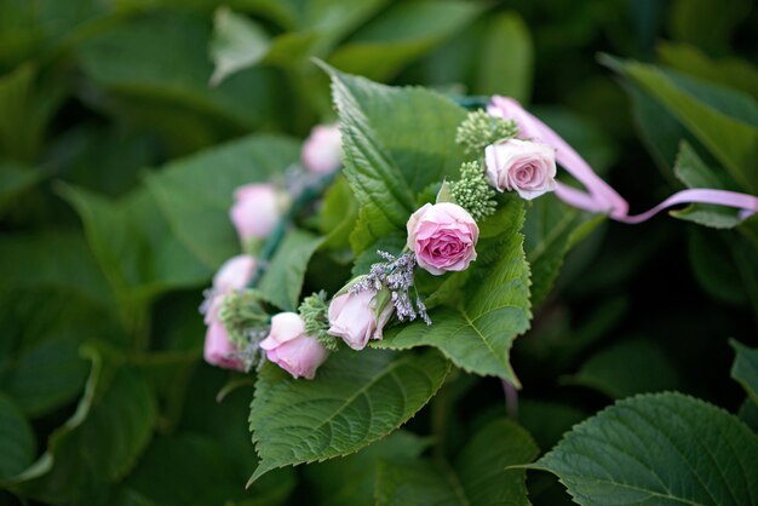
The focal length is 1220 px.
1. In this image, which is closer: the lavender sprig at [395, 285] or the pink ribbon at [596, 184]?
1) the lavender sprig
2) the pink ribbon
1) the lavender sprig
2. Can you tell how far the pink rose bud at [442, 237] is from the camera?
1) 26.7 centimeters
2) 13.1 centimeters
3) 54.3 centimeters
3) 54.3 centimeters
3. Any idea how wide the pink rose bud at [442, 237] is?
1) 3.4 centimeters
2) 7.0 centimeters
1) 3.4 centimeters
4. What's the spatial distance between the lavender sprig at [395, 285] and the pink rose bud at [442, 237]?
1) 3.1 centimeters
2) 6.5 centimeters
1) 3.1 centimeters
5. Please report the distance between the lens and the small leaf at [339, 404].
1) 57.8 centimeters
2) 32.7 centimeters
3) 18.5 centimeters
1) 57.8 centimeters
